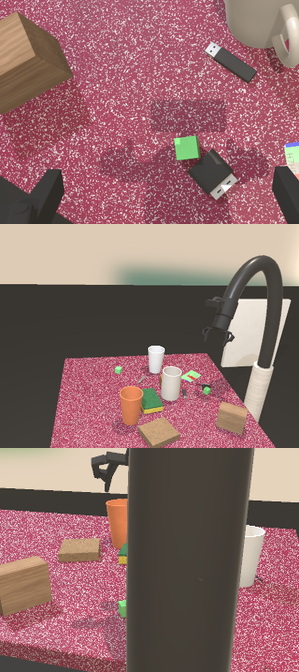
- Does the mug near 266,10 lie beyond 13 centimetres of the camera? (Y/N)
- Y
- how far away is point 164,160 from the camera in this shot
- 35.2 centimetres
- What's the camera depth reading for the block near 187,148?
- 32.8 centimetres
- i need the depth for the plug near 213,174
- 32.8 centimetres
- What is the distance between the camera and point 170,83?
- 36.2 centimetres
